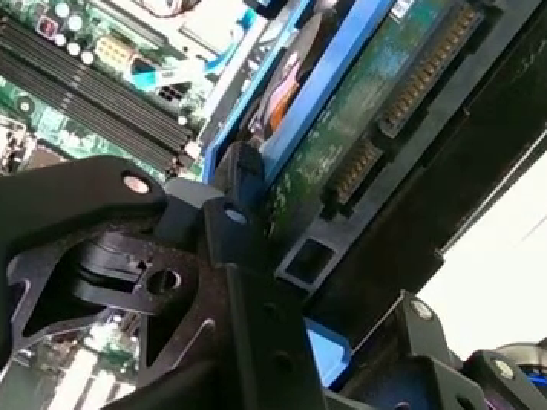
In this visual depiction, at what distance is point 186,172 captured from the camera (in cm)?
38.3

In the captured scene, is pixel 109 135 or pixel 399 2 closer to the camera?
pixel 399 2

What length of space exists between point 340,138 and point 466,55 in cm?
2.9

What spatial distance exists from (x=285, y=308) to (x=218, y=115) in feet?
0.498

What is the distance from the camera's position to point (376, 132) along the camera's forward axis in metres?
0.116

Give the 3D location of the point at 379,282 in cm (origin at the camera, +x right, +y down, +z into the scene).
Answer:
(2.2, 1.6, 12.6)

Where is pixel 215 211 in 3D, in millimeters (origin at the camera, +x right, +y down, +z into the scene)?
(-11, 1, 118)

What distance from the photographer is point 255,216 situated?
0.127m

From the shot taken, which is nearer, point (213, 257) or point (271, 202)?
point (213, 257)

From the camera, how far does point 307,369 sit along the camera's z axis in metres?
0.084

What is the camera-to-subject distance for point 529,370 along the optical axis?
0.441m

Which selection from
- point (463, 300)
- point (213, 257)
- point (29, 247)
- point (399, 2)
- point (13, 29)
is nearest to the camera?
point (29, 247)

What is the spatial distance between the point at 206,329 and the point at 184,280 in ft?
0.067

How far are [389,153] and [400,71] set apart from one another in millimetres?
15

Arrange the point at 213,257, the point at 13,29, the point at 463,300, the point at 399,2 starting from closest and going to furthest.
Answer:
the point at 213,257
the point at 399,2
the point at 13,29
the point at 463,300

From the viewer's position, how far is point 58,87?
1.211 feet

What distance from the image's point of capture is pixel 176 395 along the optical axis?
77 millimetres

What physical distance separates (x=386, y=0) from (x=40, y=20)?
10.86 inches

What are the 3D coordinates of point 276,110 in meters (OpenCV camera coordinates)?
(0.001, -0.026, 0.173)

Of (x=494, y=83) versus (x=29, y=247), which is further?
(x=494, y=83)

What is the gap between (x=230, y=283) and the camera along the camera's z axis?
0.307 feet

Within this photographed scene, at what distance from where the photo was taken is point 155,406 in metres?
0.073

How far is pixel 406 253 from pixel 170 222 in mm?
48
